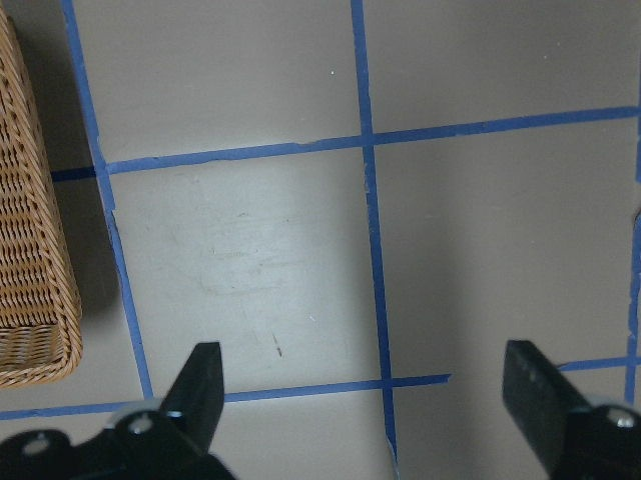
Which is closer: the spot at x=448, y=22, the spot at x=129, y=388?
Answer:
In the depth comparison of the spot at x=448, y=22 and the spot at x=129, y=388, the closer one is the spot at x=448, y=22.
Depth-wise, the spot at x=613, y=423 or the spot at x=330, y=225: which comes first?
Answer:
Measured from the camera, the closer of the spot at x=613, y=423 and the spot at x=330, y=225 is the spot at x=613, y=423.
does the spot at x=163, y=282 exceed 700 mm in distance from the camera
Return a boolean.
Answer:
false
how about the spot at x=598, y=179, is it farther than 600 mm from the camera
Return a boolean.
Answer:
false
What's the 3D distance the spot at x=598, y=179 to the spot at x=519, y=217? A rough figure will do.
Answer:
Measured point to point, the spot at x=598, y=179 and the spot at x=519, y=217 are 75 mm apart.
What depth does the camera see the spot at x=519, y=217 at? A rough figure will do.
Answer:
The distance from the camera to the spot at x=519, y=217 is 423 mm.
